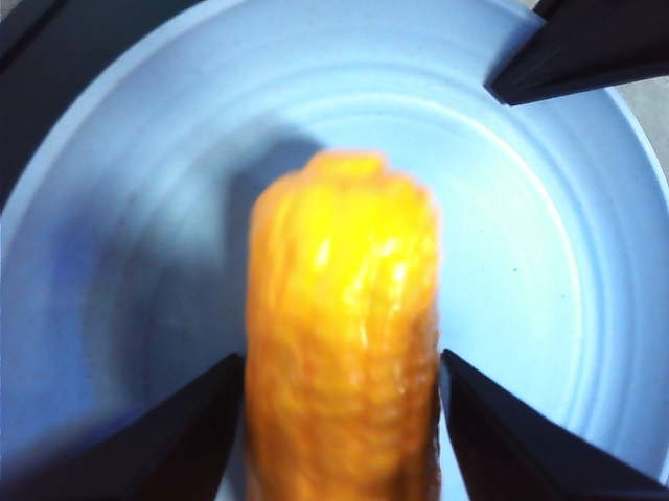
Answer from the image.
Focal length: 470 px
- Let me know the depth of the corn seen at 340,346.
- The camera is 10.2 cm from the corn seen at 340,346.
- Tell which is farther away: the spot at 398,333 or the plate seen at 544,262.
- The plate seen at 544,262.
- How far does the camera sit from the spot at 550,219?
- Maybe 17.6 cm.
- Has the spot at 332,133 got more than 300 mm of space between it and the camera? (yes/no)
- No
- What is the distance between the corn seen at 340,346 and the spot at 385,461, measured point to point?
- Looks like 2.8 cm.
